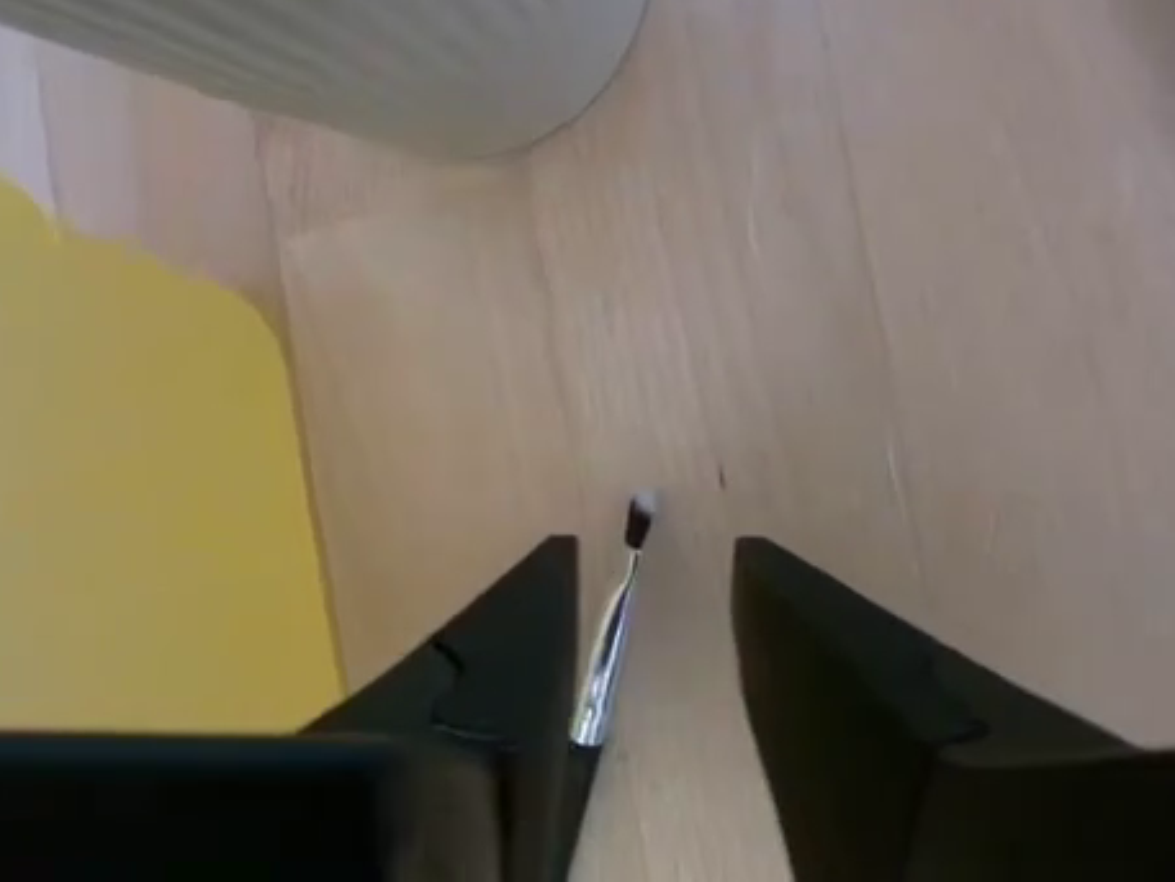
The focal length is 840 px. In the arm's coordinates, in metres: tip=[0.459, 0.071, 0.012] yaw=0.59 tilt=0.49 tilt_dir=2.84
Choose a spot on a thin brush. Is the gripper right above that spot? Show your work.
Thin brush: pixel (615, 631)
Spot straight below the gripper: (675, 559)
Gap right in the image ≈ -0.010 m
Gap up in the image ≈ -0.011 m
Image right, in the arm's axes = (cos(yaw), sin(yaw)) = (cos(0.59), sin(0.59)) = (0.831, 0.556)
Image up, in the arm's axes = (-sin(yaw), cos(yaw)) = (-0.556, 0.831)
Move = gap right × image right + gap up × image up = -0.010 × (0.831, 0.556) + (-0.011) × (-0.556, 0.831) = (-0.002, -0.015) m
Goal = tip + move = (0.459, 0.071) + (-0.002, -0.015) = (0.457, 0.056) m
Distance to move = √((-0.002)² + (-0.015)²) = 0.015 m
Lined up (within 0.02 m)? 0.015 < 0.02, so yes
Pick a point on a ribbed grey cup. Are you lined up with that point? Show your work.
Ribbed grey cup: pixel (314, 32)
Spot straight below the gripper: (675, 559)
Gap right in the image ≈ -0.020 m
Gap up in the image ≈ 0.053 m
Image right, in the arm's axes = (cos(yaw), sin(yaw)) = (cos(0.59), sin(0.59)) = (0.831, 0.556)
Image up, in the arm's axes = (-sin(yaw), cos(yaw)) = (-0.556, 0.831)
Move = gap right × image right + gap up × image up = -0.020 × (0.831, 0.556) + 0.053 × (-0.556, 0.831) = (-0.046, 0.033) m
Goal = tip + move = (0.459, 0.071) + (-0.046, 0.033) = (0.413, 0.104) m
Distance to move = √((-0.046)² + 0.033²) = 0.057 m
Lined up (within 0.02 m)? 0.057 ≥ 0.02, so no
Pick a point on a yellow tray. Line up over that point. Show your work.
Yellow tray: pixel (57, 471)
Spot straight below the gripper: (675, 559)
Gap right in the image ≈ -0.055 m
Gap up in the image ≈ 0.014 m
Image right, in the arm's axes = (cos(yaw), sin(yaw)) = (cos(0.59), sin(0.59)) = (0.831, 0.556)
Image up, in the arm's axes = (-sin(yaw), cos(yaw)) = (-0.556, 0.831)
Move = gap right × image right + gap up × image up = -0.055 × (0.831, 0.556) + 0.014 × (-0.556, 0.831) = (-0.053, -0.019) m
Goal = tip + move = (0.459, 0.071) + (-0.053, -0.019) = (0.406, 0.052) m
Distance to move = √((-0.053)² + (-0.019)²) = 0.056 m
Lined up already (within 0.02 m)? 0.056 ≥ 0.02, so no
